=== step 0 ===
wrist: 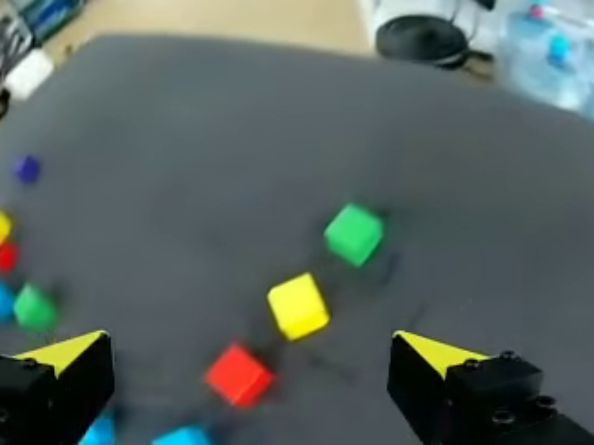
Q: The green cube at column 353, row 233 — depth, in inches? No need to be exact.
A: Approximately 11 inches
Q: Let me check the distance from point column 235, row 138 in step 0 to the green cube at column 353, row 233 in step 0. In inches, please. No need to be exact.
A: Approximately 8 inches
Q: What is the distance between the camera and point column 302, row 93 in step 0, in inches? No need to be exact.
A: Approximately 17 inches
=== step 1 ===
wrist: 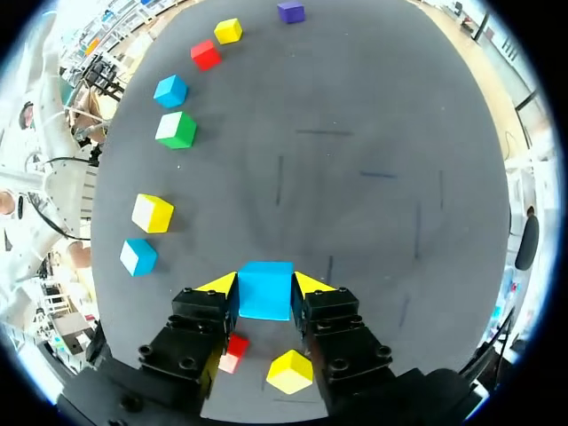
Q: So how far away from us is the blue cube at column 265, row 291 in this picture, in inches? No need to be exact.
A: Approximately 4 inches
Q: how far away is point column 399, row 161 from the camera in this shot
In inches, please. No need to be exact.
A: Approximately 5 inches
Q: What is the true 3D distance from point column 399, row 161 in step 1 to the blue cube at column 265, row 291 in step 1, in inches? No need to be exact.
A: Approximately 6 inches
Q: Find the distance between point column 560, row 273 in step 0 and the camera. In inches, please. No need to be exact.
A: Approximately 10 inches
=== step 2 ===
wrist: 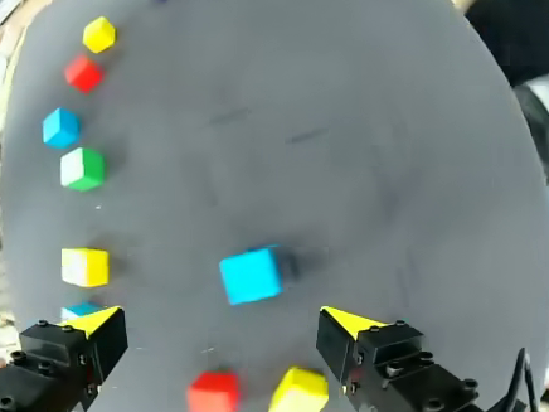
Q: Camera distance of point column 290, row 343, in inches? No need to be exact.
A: Approximately 7 inches
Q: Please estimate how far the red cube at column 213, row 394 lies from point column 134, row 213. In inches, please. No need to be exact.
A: Approximately 6 inches
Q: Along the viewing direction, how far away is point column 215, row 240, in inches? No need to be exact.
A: Approximately 8 inches
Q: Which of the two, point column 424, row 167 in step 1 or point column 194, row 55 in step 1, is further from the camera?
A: Point column 194, row 55 in step 1
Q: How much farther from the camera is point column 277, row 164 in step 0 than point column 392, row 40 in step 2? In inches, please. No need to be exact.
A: 7 inches
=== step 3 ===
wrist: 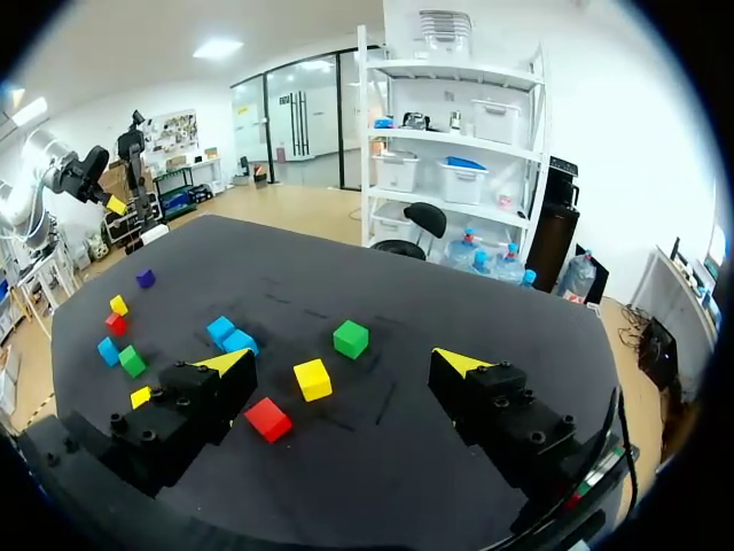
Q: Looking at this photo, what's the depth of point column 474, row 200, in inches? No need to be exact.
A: Approximately 50 inches
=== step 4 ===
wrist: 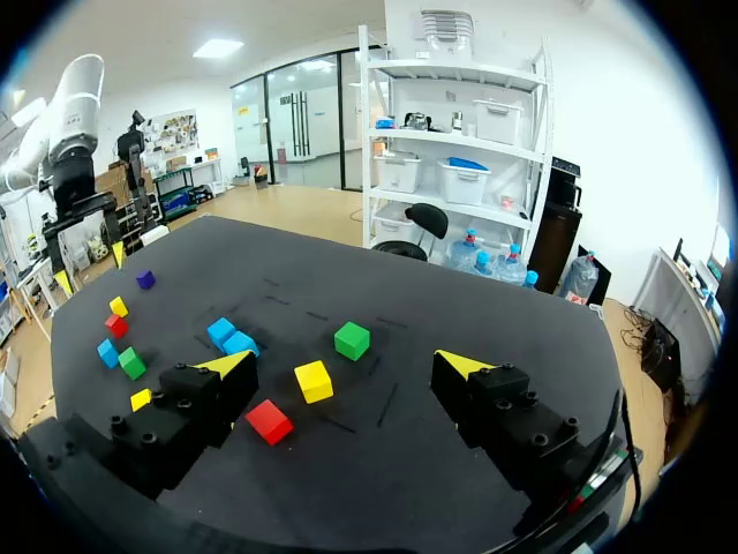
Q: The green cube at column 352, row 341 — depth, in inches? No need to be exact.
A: Approximately 10 inches
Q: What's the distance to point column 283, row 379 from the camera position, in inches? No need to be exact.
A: Approximately 10 inches
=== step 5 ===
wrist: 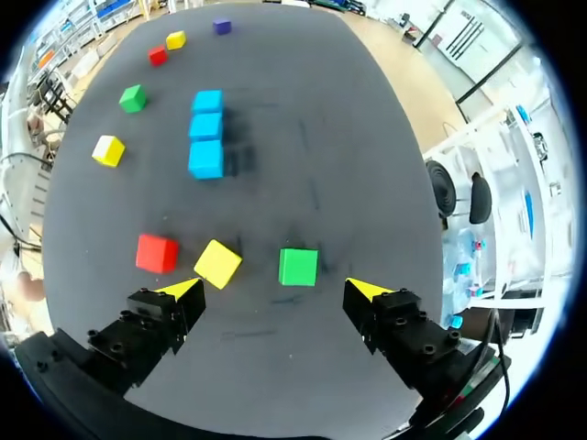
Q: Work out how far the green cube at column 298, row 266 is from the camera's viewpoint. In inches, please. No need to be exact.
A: Approximately 6 inches
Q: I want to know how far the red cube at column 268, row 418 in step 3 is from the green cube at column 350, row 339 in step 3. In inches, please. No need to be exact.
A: Approximately 5 inches
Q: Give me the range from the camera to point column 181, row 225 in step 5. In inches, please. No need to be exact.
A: Approximately 7 inches
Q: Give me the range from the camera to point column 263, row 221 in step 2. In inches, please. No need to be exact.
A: Approximately 8 inches
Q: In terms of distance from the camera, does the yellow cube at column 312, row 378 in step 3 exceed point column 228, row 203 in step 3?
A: No
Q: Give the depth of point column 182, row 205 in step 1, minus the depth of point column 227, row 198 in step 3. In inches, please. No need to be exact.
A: -133 inches
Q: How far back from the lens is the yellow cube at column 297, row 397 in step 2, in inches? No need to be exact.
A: Approximately 6 inches
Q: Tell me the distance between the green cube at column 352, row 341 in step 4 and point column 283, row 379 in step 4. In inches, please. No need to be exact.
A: Approximately 4 inches
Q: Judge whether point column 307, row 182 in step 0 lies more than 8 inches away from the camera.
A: Yes
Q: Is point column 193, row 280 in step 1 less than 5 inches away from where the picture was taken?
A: No
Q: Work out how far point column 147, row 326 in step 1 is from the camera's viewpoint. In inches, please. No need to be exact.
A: Approximately 7 inches
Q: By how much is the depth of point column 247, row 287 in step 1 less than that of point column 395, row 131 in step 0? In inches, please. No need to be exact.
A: 11 inches
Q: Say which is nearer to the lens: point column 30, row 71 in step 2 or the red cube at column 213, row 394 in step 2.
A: The red cube at column 213, row 394 in step 2
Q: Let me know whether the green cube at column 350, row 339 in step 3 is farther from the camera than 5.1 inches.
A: Yes
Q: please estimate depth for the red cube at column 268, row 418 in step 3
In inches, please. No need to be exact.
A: Approximately 7 inches
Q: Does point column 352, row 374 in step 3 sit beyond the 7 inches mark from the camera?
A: Yes
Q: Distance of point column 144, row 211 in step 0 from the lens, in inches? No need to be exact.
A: Approximately 15 inches
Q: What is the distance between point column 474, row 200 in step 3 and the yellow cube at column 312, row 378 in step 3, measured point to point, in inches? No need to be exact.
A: Approximately 55 inches
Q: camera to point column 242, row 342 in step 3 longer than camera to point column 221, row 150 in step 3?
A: No
